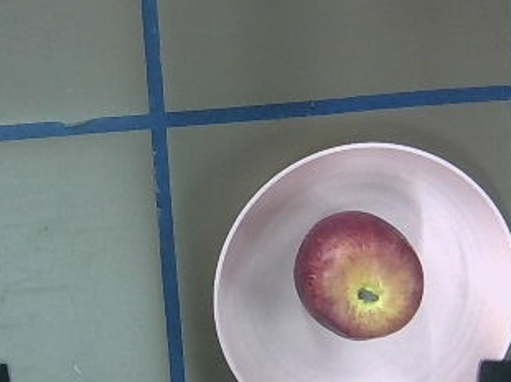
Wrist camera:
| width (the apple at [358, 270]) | 8 cm |
